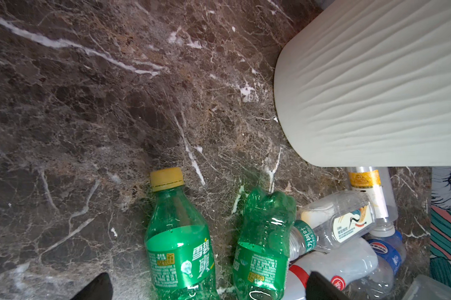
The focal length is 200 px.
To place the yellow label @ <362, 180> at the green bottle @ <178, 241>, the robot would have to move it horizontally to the left in the image.
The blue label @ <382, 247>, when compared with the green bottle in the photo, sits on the right.
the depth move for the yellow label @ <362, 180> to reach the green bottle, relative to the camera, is closer
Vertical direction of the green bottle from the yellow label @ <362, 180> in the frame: down
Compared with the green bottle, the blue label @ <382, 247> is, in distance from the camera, farther.
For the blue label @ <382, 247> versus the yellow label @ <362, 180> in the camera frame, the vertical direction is down.
